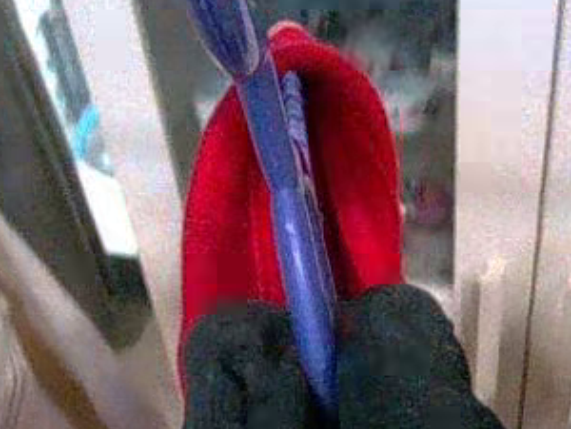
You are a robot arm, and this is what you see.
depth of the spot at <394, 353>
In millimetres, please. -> 75
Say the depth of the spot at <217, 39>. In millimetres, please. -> 77
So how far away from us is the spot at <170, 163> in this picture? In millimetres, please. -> 662
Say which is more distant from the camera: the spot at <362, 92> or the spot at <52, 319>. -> spot at <52, 319>
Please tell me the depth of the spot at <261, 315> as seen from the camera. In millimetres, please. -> 86
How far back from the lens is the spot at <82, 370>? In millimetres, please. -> 516
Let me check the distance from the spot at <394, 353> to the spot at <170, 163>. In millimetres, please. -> 600
